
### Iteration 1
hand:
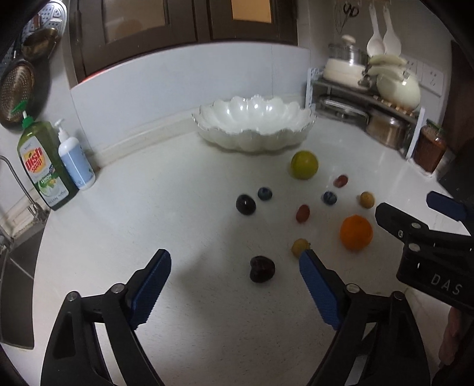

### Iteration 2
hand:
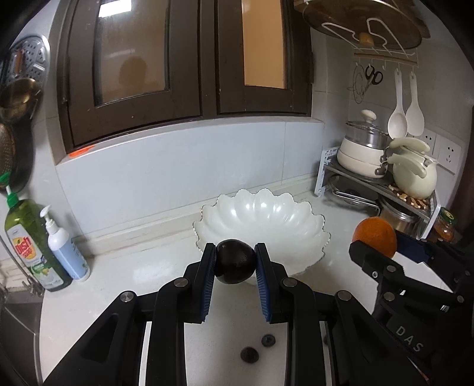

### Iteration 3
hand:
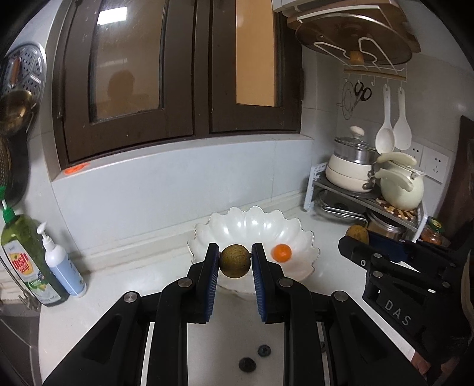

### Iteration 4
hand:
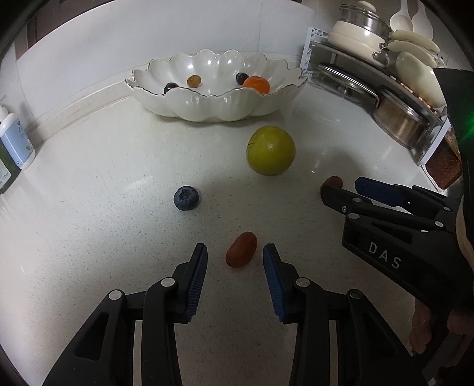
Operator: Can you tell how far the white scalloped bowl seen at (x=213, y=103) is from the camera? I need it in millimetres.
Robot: 172
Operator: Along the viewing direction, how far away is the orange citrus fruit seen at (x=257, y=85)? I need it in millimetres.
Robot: 251
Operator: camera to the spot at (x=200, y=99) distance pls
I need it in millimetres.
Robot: 163
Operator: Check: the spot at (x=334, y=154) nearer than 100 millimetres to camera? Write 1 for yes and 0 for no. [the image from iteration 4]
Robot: 0
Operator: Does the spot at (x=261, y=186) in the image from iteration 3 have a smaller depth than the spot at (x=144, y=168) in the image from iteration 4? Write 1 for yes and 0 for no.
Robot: 0
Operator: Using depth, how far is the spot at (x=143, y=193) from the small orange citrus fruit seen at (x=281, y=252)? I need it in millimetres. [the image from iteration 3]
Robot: 342
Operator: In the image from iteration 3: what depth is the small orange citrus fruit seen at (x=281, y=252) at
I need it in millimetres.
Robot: 397
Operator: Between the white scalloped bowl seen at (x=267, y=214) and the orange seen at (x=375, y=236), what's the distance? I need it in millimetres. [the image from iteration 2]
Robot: 368
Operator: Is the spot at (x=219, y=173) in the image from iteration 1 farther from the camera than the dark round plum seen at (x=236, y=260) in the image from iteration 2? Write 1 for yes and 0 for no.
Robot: 1
